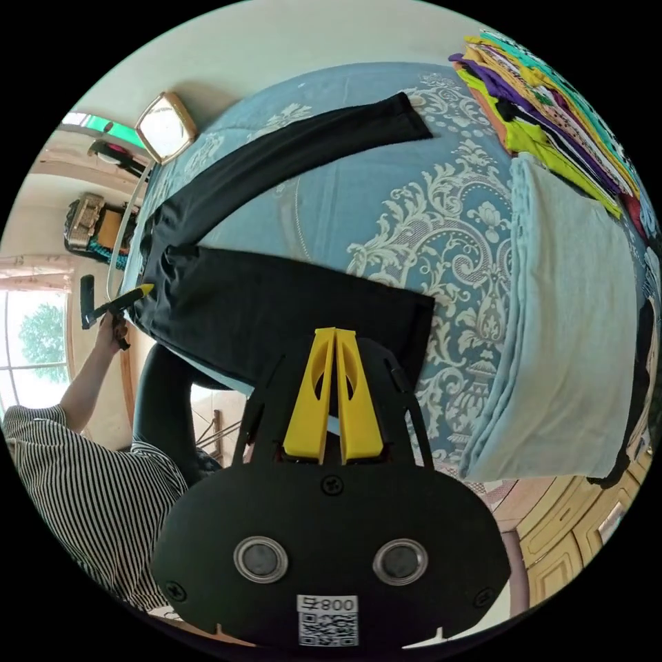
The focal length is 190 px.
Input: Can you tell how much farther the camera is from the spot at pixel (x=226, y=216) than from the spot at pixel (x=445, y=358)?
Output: Around 11.7 cm deeper.
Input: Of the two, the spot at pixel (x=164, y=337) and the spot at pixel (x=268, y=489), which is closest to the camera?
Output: The spot at pixel (x=268, y=489) is the nearer one.
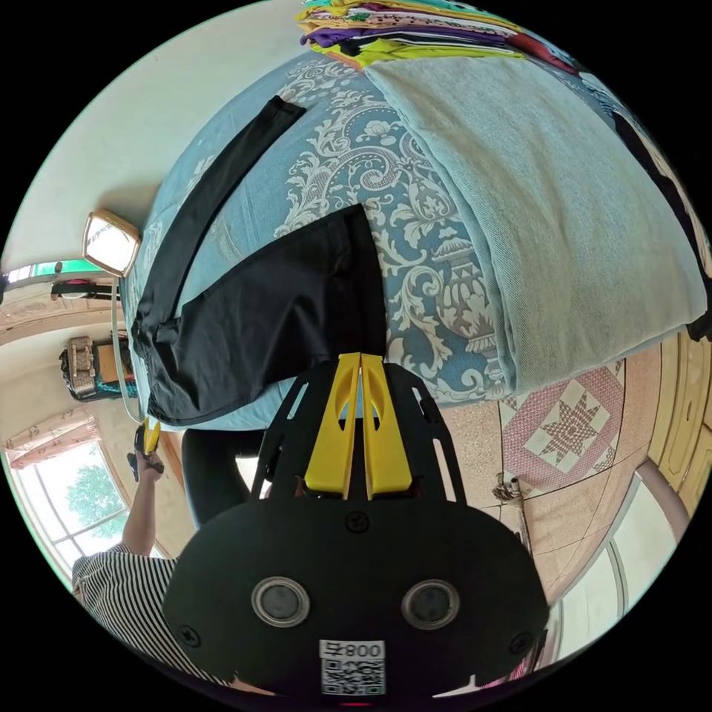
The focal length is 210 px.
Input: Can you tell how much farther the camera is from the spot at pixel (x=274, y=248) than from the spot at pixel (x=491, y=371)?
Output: Around 6.6 cm deeper.
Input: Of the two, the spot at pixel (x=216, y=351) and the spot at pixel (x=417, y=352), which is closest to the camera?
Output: The spot at pixel (x=417, y=352) is the nearer one.
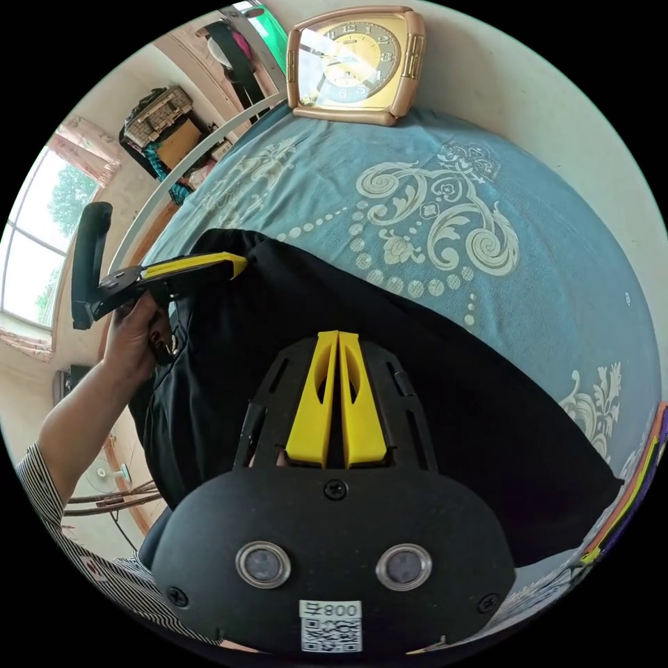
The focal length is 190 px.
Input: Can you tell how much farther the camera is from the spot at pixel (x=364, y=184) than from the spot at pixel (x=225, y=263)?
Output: Around 3.1 cm deeper.
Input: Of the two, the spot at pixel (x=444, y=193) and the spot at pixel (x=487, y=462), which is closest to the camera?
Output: The spot at pixel (x=487, y=462) is the nearer one.
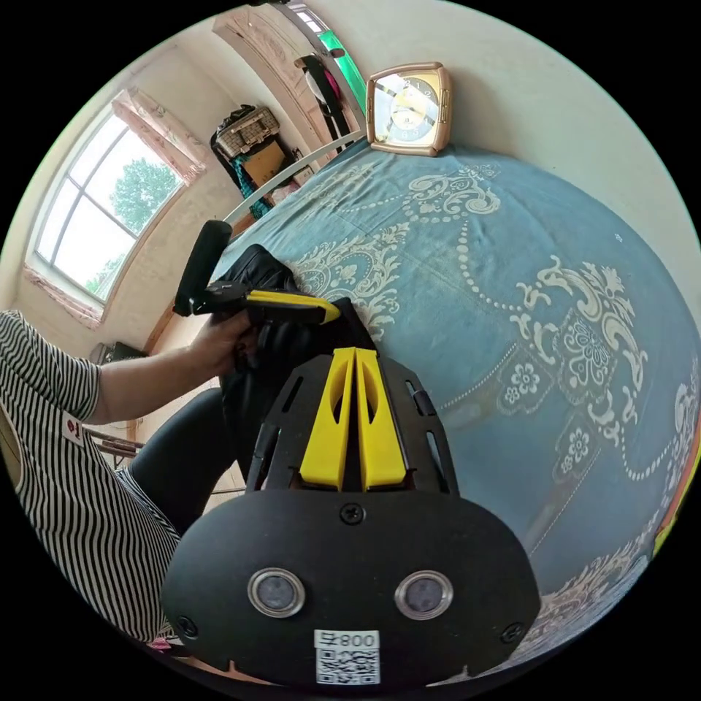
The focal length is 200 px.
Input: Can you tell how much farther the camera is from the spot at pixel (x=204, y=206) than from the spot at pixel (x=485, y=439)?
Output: Around 145.0 cm deeper.
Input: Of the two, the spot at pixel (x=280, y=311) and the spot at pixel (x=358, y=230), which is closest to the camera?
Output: The spot at pixel (x=280, y=311) is the nearer one.
